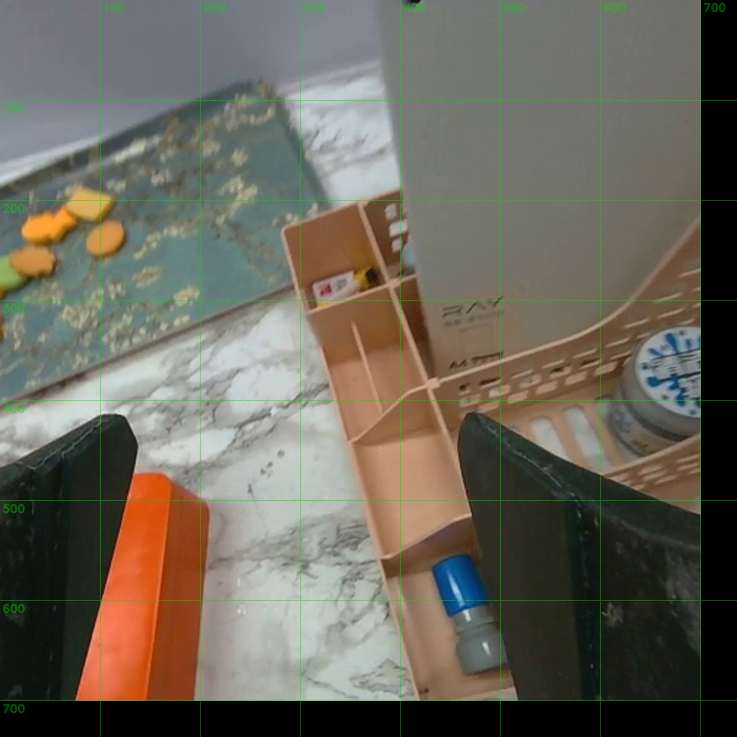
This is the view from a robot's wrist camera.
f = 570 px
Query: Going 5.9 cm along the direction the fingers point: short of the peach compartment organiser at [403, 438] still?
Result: Yes
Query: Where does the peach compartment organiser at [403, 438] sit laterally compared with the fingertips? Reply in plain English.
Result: It's 7.0 cm to the right.
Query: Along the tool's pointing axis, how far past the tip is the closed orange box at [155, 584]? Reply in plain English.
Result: It's 3.8 cm.
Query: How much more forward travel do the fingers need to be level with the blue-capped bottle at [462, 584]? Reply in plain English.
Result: About 3.5 cm.
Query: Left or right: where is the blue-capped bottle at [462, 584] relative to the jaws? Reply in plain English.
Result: Right, as far as I can tell.
